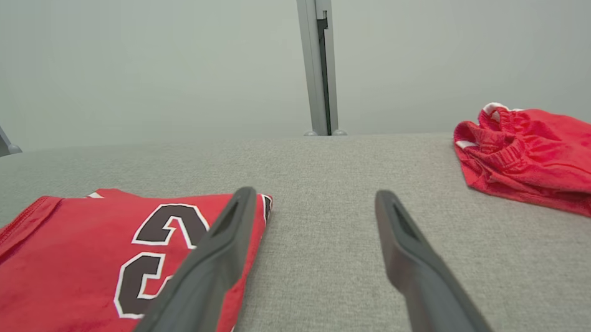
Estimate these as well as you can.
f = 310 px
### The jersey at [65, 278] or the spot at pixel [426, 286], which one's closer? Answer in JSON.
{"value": "spot at pixel [426, 286]"}

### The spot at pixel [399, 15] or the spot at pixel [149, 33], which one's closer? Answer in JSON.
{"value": "spot at pixel [399, 15]"}

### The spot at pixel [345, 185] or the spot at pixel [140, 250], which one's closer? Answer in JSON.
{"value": "spot at pixel [140, 250]"}

